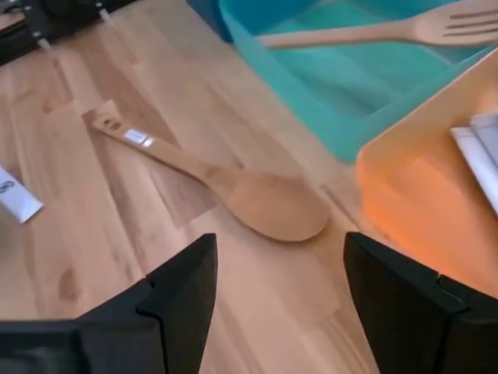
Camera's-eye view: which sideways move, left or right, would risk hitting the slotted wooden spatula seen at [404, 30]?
right
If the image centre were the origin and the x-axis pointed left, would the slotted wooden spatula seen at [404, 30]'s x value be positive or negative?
negative
